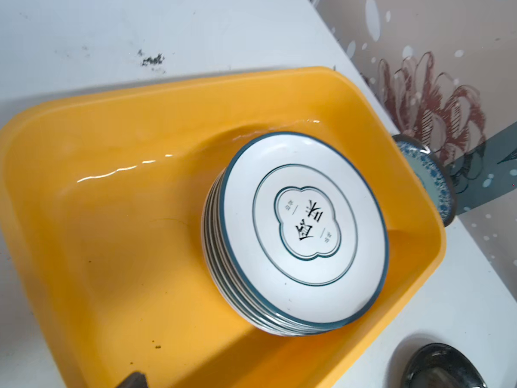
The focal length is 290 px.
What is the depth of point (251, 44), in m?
0.411
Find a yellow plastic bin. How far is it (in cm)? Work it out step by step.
Location: (105, 167)
Edges: (43, 334), (411, 171)
Apparent span = sqrt((411 - 43)**2 + (334 - 171)**2) = 402 px
Actual span ~ 35.2 cm
Depth = focal length * actual span / apparent span = 290 * 35.2 / 402 = 25.4 cm
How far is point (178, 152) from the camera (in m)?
0.288
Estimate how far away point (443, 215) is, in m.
0.448
